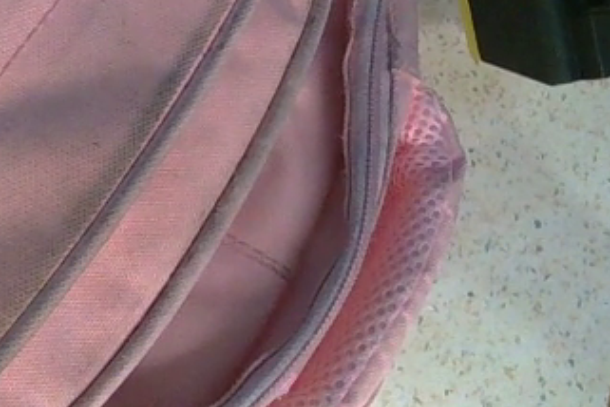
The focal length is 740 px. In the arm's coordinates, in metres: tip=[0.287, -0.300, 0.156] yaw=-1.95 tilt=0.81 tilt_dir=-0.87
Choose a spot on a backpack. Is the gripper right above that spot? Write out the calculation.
Backpack: at (25, 94)
Going straight down, the gripper lands at: (89, 339)
Error right in the picture ≈ -0.020 m
Error up in the picture ≈ 0.048 m
Picture right, in the arm's axes = (cos(yaw), sin(yaw)) = (cos(-1.95), sin(-1.95)) = (-0.370, -0.929)
Picture up, in the arm's axes = (-sin(yaw), cos(yaw)) = (0.929, -0.370)
Move = error right × picture right + error up × picture up = -0.020 × (-0.370, -0.929) + 0.048 × (0.929, -0.370) = (0.052, 0.001) m
Target = tip + move = (0.287, -0.300) + (0.052, 0.001) = (0.339, -0.299) m
Length of the move = √(0.052² + 0.001²) = 0.052 m
Lined up (within 0.02 m)? 0.052 ≥ 0.02, so no
